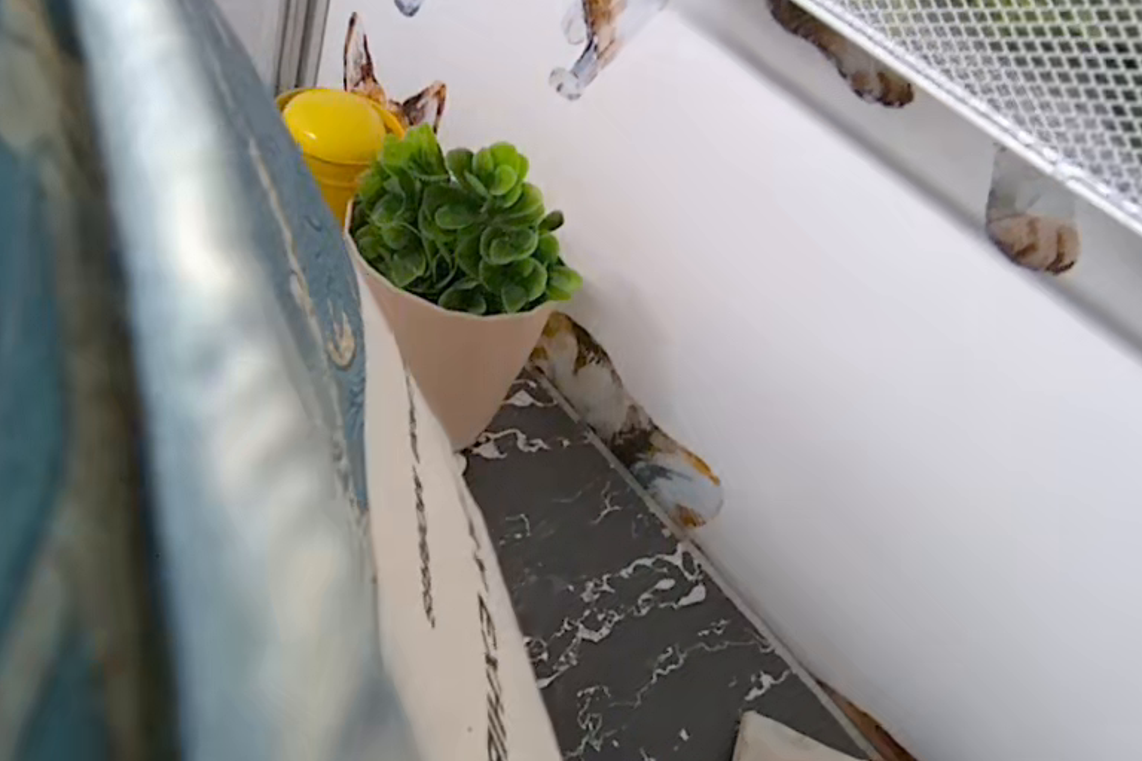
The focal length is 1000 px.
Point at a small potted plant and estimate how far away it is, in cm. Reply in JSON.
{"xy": [452, 226], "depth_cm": 56.7}
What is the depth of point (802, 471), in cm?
60.1
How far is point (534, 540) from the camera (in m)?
0.618
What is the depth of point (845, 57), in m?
0.528
